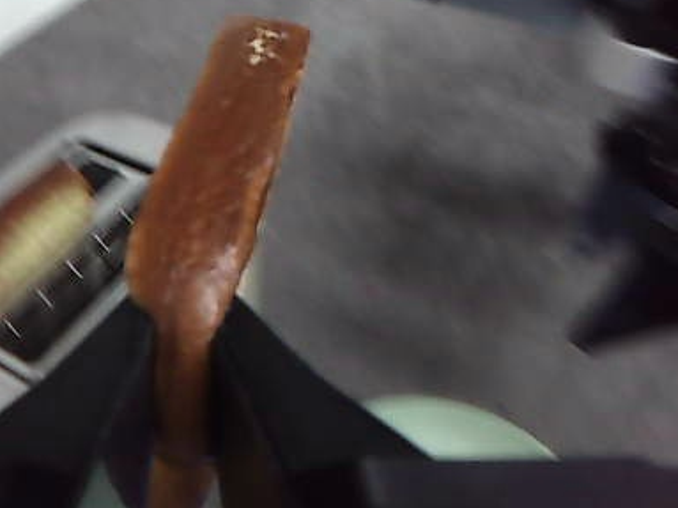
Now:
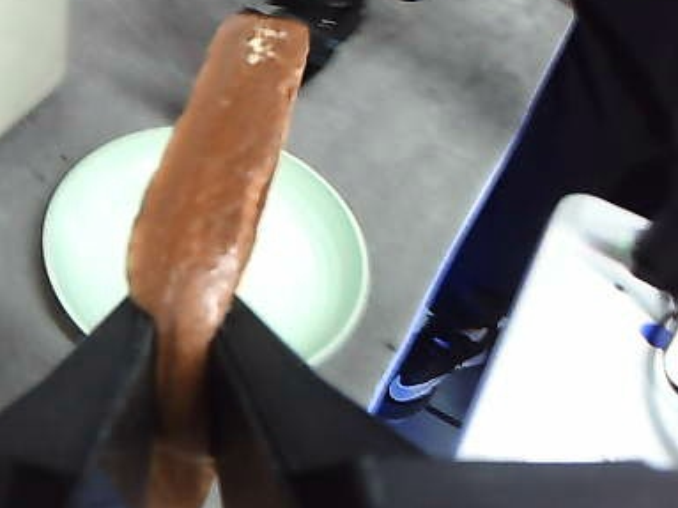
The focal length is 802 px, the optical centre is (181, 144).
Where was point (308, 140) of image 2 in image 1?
[522, 394]
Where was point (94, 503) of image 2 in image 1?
on the gripper
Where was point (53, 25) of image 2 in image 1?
hidden
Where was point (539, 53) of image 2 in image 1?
out of view
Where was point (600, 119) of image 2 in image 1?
out of view
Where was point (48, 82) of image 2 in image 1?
hidden
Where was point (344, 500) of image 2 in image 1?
on the gripper
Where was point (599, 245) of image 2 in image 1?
out of view
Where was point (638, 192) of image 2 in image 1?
out of view
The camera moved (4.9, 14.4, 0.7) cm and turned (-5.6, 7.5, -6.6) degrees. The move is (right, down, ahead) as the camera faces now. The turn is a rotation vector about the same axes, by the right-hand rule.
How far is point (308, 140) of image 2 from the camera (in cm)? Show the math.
Match in image 1: (522, 394)
Lens distortion: small
Without the rotation = (522, 394) rotated by (5.6, -7.5, 6.6) degrees = (373, 331)
Shift in y = 331 − 140 = 191 px
Pixels from centre = 331 − 144 = 187 px
Depth = (focal length × move down − pixels from centre × move ahead) ÷ shift = (802 × 14.4 − 187 × 0.7) ÷ 191 = (11548.8 − 130.9) ÷ 191 = 11417.9 ÷ 191 = 59.8 cm
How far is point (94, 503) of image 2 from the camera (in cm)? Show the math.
Match in image 1: it moves with the camera, so can't triangulate
Depth by eye ≈ 8.5 cm
